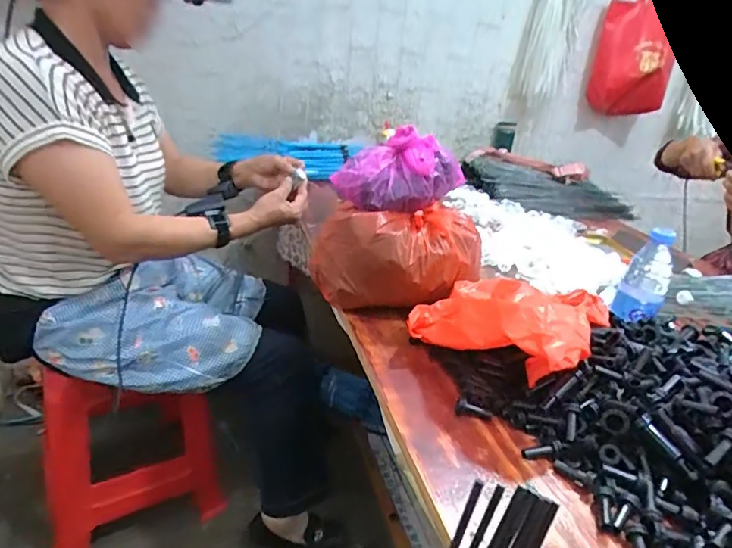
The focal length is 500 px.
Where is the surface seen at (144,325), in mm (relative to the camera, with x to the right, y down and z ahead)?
(-399, 92, 891)

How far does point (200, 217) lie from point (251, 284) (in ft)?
1.111

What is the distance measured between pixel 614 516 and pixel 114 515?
1.017 metres

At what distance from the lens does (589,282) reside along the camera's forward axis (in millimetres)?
899

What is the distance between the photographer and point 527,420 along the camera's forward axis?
523mm

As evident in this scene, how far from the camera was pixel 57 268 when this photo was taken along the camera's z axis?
830mm

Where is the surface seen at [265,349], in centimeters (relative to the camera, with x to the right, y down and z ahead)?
(-20.1, 15.1, 98.9)

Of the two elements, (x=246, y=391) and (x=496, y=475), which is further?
(x=246, y=391)

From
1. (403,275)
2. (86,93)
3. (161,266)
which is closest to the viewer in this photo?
(403,275)

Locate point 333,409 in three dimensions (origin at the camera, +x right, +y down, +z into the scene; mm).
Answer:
(-100, 413, 1505)

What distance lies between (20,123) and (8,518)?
897mm

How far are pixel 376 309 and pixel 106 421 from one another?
0.894m

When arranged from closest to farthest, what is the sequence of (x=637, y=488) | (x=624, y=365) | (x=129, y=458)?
1. (x=637, y=488)
2. (x=624, y=365)
3. (x=129, y=458)

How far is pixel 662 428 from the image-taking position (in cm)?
46.9

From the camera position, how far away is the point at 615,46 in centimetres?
152.9

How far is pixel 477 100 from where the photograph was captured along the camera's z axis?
1582 mm

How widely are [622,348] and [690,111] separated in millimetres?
1532

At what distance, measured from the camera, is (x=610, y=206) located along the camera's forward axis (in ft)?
4.591

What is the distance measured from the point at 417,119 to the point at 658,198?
988 mm

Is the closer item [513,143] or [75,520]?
[75,520]

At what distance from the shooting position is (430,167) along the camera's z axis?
0.694 m

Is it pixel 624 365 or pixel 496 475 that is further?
pixel 624 365

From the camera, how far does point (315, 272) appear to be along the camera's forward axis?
2.387ft
